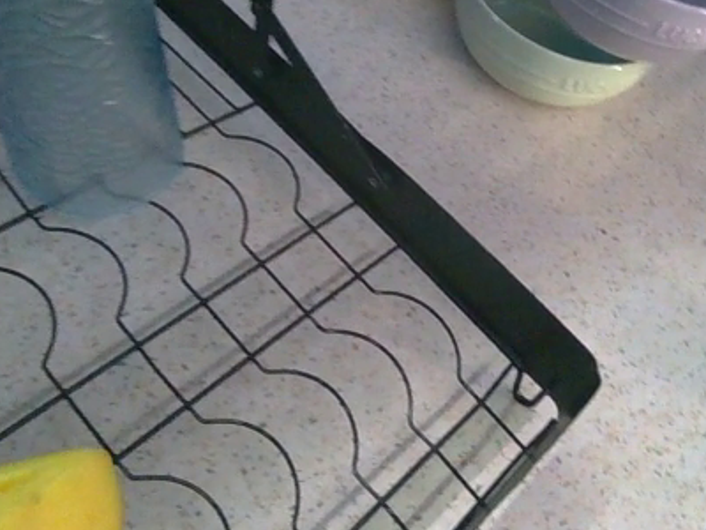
Q1. To push the blue-grey tumbler toward the gripper, which side of it should your hand go on, right or left, as seen from the camera?
A1. left

Q2. As seen from the camera, a string stretched from the blue-grey tumbler to the gripper would run in which direction, left or right?
A2. right

Q3. If this photo were rotated 180 degrees, which side would the pale green bowl at (539,64) be on, left or right?
A3. left

